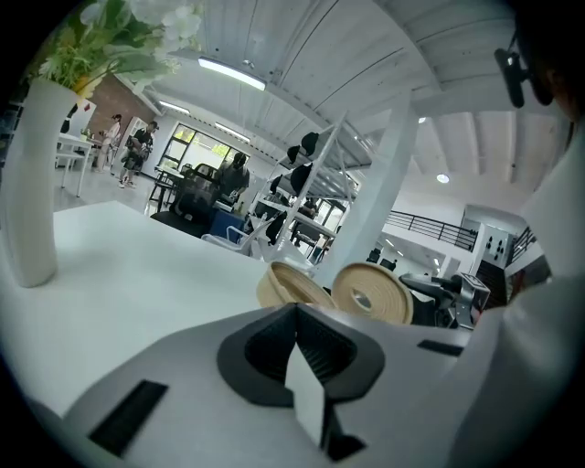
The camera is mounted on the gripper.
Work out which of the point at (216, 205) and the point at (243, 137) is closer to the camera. The point at (216, 205)
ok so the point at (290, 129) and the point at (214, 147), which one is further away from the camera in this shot The point at (214, 147)
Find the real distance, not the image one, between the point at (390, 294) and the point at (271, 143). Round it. 4.3 m
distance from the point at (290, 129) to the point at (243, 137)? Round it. 1.6 m
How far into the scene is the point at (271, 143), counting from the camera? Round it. 3.5 m
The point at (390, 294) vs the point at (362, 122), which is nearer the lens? The point at (390, 294)
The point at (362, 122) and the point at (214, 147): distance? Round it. 4.8 m
